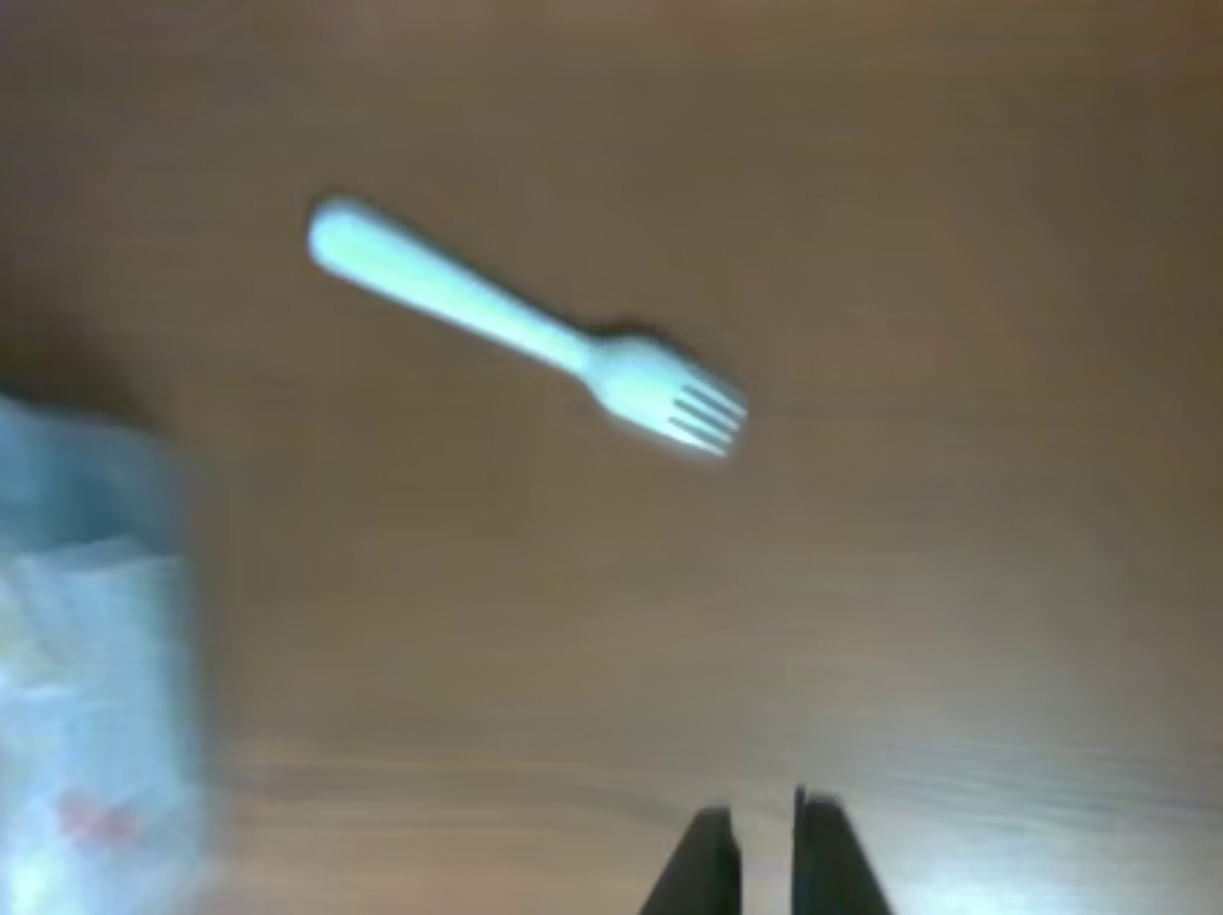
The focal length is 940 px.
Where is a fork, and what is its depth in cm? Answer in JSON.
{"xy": [533, 329], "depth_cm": 32.2}
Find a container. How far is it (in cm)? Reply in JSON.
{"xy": [27, 778], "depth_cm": 25.4}
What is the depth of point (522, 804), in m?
0.34
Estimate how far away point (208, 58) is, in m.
0.31
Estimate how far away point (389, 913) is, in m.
0.34
